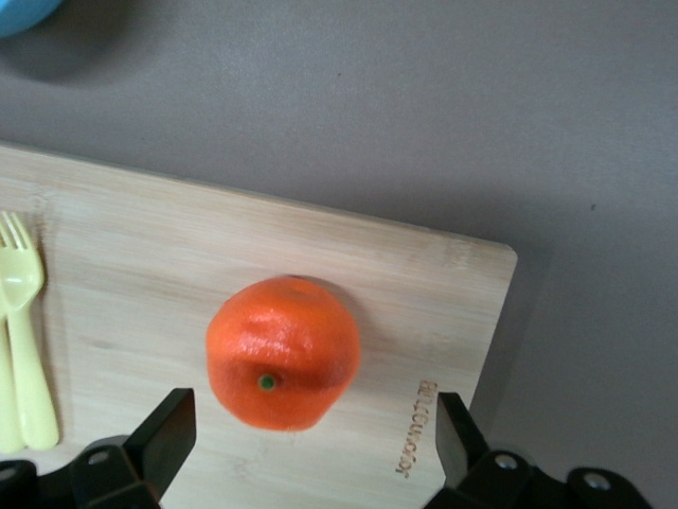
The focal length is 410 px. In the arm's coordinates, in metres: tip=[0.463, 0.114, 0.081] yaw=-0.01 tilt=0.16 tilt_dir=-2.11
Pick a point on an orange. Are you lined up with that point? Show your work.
Orange: at (283, 353)
Going straight down, the gripper lands at: (323, 385)
Error right in the image ≈ -0.016 m
Error up in the image ≈ 0.017 m
Image right, in the arm's axes = (cos(yaw), sin(yaw)) = (cos(-0.01), sin(-0.01)) = (1.000, -0.010)
Image up, in the arm's axes = (-sin(yaw), cos(yaw)) = (0.010, 1.000)
Move = error right × image right + error up × image up = -0.016 × (1.000, -0.010) + 0.017 × (0.010, 1.000) = (-0.016, 0.017) m
New position = tip + move = (0.463, 0.114) + (-0.016, 0.017) = (0.447, 0.131) m
Distance to move = √((-0.016)² + 0.017²) = 0.023 m
Lined up (within 0.02 m)? 0.023 ≥ 0.02, so no
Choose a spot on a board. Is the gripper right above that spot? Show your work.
Board: at (139, 276)
Going straight down, the gripper lands at: (323, 385)
Error right in the image ≈ -0.110 m
Error up in the image ≈ 0.037 m
Image right, in the arm's axes = (cos(yaw), sin(yaw)) = (cos(-0.01), sin(-0.01)) = (1.000, -0.010)
Image up, in the arm's axes = (-sin(yaw), cos(yaw)) = (0.010, 1.000)
Move = error right × image right + error up × image up = -0.110 × (1.000, -0.010) + 0.037 × (0.010, 1.000) = (-0.110, 0.038) m
New position = tip + move = (0.463, 0.114) + (-0.110, 0.038) = (0.353, 0.152) m
Distance to move = √((-0.110)² + 0.038²) = 0.116 m
Lined up (within 0.02 m)? 0.116 ≥ 0.02, so no
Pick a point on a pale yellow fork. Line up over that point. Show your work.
Pale yellow fork: at (23, 330)
Going straight down, the gripper lands at: (323, 385)
Error right in the image ≈ -0.184 m
Error up in the image ≈ 0.005 m
Image right, in the arm's axes = (cos(yaw), sin(yaw)) = (cos(-0.01), sin(-0.01)) = (1.000, -0.010)
Image up, in the arm's axes = (-sin(yaw), cos(yaw)) = (0.010, 1.000)
Move = error right × image right + error up × image up = -0.184 × (1.000, -0.010) + 0.005 × (0.010, 1.000) = (-0.184, 0.007) m
New position = tip + move = (0.463, 0.114) + (-0.184, 0.007) = (0.279, 0.121) m
Distance to move = √((-0.184)² + 0.007²) = 0.184 m
Lined up to begin with (within 0.02 m)? 0.184 ≥ 0.02, so no
